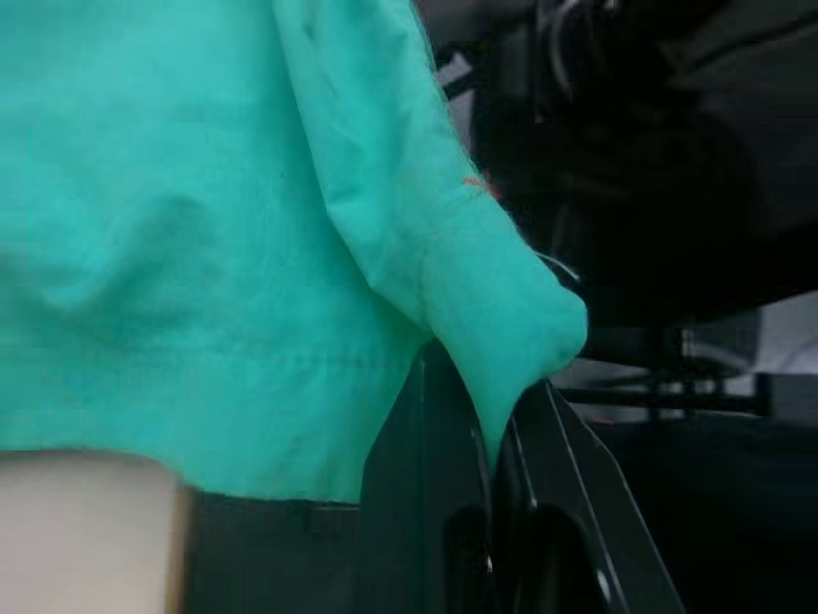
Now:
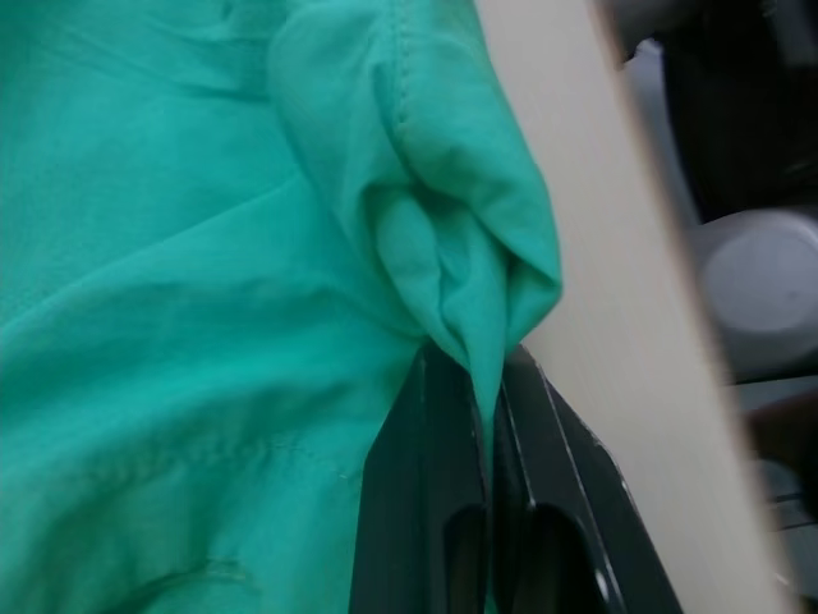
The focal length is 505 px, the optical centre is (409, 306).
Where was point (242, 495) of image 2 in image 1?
out of view
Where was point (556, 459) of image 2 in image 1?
on the gripper
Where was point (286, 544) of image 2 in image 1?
out of view
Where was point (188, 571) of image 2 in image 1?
out of view
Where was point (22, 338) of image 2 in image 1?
out of view
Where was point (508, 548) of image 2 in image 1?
on the gripper
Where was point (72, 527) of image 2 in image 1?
out of view
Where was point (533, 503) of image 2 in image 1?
on the gripper
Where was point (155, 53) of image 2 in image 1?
out of view
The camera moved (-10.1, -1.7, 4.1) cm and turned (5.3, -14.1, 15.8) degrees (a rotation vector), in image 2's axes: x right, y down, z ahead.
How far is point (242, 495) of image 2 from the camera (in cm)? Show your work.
Same point in image 1: out of view, so can't triangulate
Estimated depth ≈ 8.4 cm
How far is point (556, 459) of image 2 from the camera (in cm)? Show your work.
Same point in image 1: it moves with the camera, so can't triangulate
Estimated depth ≈ 6.3 cm
